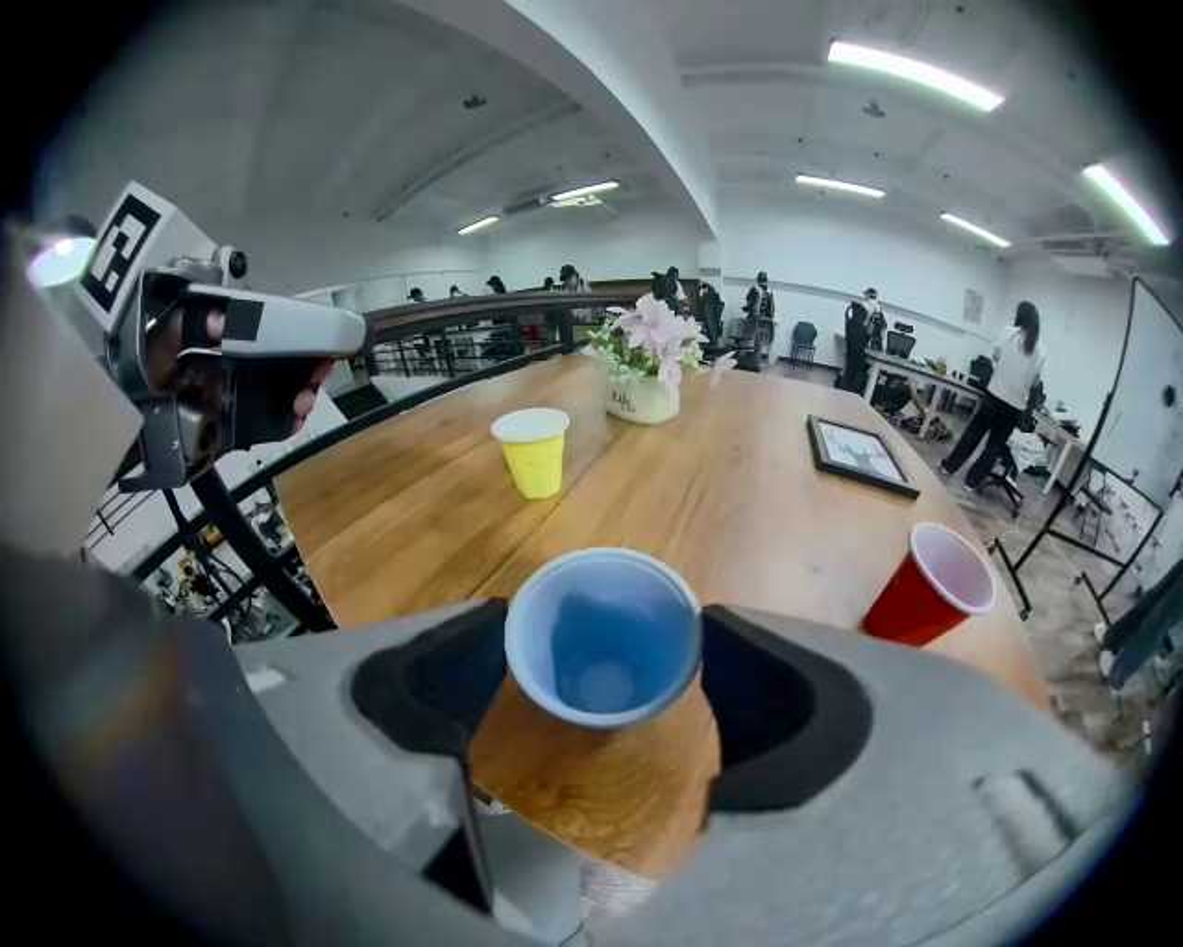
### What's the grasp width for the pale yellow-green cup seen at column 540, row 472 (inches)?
2.2

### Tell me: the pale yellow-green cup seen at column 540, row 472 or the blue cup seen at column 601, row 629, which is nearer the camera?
blue cup

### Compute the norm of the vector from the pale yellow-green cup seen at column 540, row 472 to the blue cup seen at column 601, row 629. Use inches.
7.2

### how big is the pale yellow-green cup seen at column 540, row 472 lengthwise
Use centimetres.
9.6

